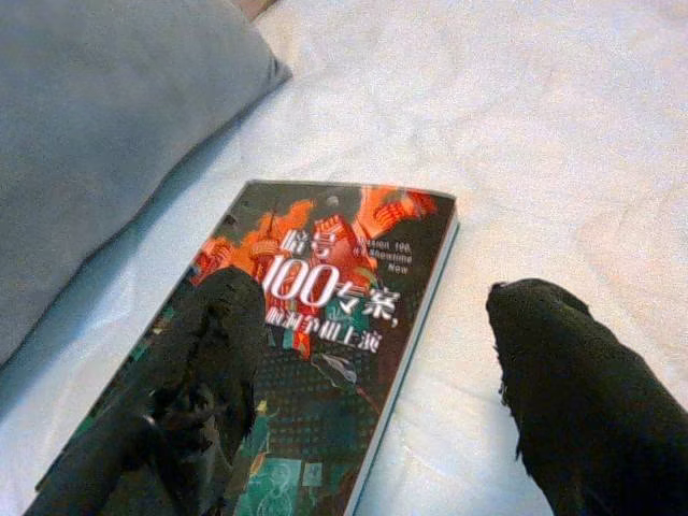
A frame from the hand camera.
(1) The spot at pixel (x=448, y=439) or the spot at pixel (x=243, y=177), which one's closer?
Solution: The spot at pixel (x=448, y=439)
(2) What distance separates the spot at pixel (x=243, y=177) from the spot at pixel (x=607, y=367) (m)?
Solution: 0.292 m
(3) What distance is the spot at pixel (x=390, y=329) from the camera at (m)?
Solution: 0.194 m
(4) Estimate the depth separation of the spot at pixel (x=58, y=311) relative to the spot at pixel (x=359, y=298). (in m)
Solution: 0.084 m
